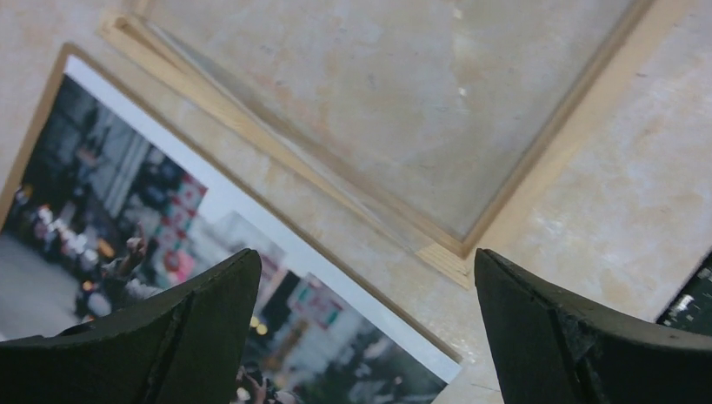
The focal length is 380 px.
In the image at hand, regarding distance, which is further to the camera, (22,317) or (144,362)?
(22,317)

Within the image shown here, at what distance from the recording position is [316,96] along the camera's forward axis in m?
0.27

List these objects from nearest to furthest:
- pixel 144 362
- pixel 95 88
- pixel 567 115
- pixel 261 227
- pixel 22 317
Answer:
pixel 144 362
pixel 567 115
pixel 261 227
pixel 95 88
pixel 22 317

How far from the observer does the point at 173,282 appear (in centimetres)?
31.9

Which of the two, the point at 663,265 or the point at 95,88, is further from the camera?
the point at 95,88

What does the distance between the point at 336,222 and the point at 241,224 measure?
0.249 ft

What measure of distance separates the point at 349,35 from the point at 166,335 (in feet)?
0.76

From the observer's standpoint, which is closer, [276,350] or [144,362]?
[144,362]

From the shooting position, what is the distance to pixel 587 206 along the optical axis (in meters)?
0.23

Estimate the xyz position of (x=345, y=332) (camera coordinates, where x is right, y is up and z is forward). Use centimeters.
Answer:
(-0.8, -9.7, 28.0)

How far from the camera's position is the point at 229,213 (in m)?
0.29

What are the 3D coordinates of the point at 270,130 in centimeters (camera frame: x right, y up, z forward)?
(-6.2, 5.2, 27.5)

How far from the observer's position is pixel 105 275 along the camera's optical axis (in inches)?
13.29

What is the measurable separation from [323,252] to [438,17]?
179 millimetres

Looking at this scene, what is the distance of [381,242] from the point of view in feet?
0.88

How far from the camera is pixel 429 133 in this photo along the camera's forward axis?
0.25 m

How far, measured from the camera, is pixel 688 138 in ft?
0.69

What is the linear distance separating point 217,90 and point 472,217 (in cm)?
20.8

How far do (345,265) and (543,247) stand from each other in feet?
0.45

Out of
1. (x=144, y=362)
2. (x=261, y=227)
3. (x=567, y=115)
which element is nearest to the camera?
(x=144, y=362)

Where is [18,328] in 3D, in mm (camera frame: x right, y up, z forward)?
(-332, -125, 375)

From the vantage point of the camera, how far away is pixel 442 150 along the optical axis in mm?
249

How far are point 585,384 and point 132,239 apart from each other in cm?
34.7
